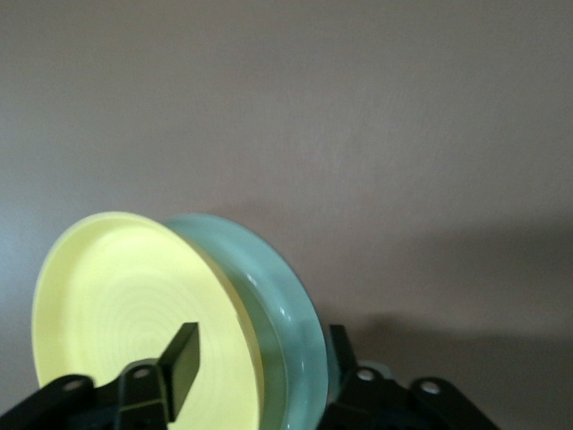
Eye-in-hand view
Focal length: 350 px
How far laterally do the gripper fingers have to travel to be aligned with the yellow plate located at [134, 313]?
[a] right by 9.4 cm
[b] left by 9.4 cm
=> b
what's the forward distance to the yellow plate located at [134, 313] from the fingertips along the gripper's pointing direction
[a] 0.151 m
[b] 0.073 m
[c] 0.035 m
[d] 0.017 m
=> b
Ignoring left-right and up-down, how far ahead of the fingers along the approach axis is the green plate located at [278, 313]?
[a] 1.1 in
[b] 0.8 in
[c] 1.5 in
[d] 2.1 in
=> c
